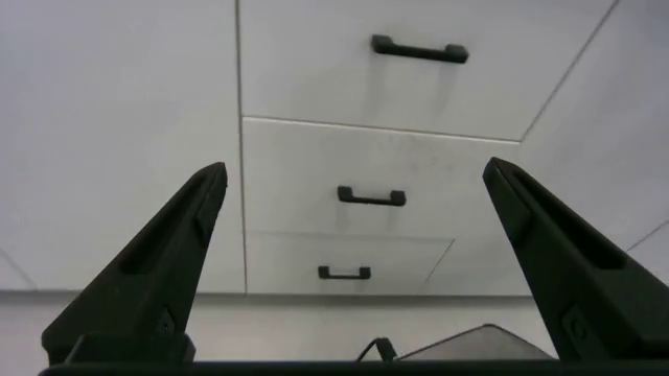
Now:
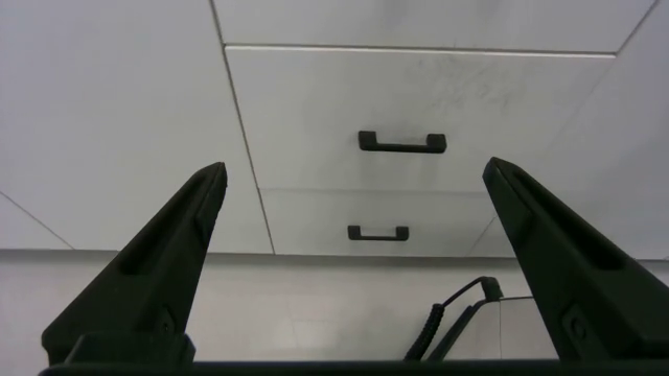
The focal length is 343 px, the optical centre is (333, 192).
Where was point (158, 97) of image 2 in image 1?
[173, 152]
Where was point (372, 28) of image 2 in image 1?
[357, 114]
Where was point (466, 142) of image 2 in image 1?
[420, 198]
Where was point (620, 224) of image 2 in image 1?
hidden
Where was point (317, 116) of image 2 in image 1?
[306, 173]
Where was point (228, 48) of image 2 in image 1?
[245, 119]
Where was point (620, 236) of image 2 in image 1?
hidden
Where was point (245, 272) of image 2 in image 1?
[214, 311]
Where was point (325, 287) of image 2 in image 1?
[292, 325]
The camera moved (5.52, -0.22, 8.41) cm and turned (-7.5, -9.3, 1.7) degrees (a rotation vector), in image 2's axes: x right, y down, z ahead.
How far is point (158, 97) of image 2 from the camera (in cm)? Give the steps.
In image 1: (173, 152)
Lens distortion: small
Corrected for the turn = (173, 152) rotated by (7.5, 9.3, -1.7) degrees = (232, 113)
Disparity in x = 232 - 158 = 74 px
Pixels from centre = 232 - 333 = -101 px
Depth = (focal length * move right - pixels from centre * move ahead) / disparity = (343 * 5.52 - (-101) * 8.41) / 74 = (1893.36 - (-849.41)) / 74 = 2742.77 / 74 = 37.1 cm
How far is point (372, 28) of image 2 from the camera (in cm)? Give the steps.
In image 1: (357, 114)
Lens distortion: small
Corrected for the turn = (357, 114) rotated by (7.5, 9.3, -1.7) degrees = (413, 61)
Disparity in x = 413 - 372 = 41 px
Pixels from centre = 413 - 333 = 80 px
Depth = (focal length * move right - pixels from centre * move ahead) / disparity = (343 * 5.52 - 80 * 8.41) / 41 = (1893.36 - 672.8) / 41 = 1220.56 / 41 = 29.8 cm
